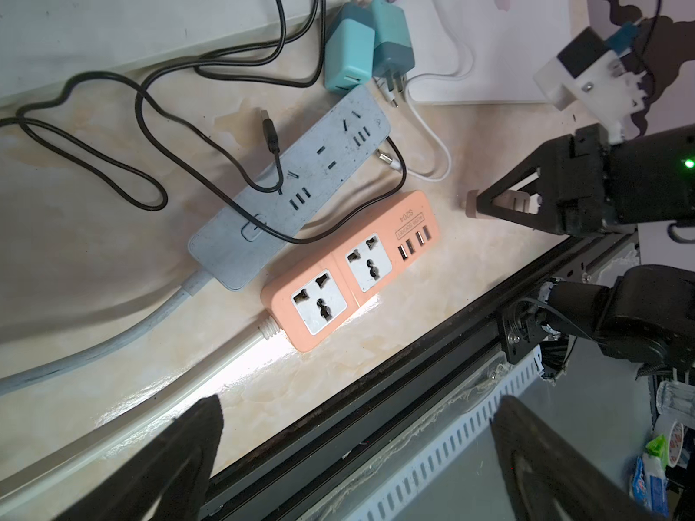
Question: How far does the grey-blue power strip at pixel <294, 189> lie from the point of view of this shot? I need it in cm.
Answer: 20.3 cm.

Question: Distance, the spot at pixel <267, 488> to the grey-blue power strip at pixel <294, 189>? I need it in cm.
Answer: 21.5 cm.

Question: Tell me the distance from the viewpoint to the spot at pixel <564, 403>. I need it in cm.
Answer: 42.8 cm.

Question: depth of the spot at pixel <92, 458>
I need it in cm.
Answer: 18.2 cm.

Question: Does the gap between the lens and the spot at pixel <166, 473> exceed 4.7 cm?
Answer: Yep.

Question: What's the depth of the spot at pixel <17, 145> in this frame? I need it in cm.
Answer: 16.0 cm.

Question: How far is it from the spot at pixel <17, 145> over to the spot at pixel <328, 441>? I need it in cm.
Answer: 27.8 cm.

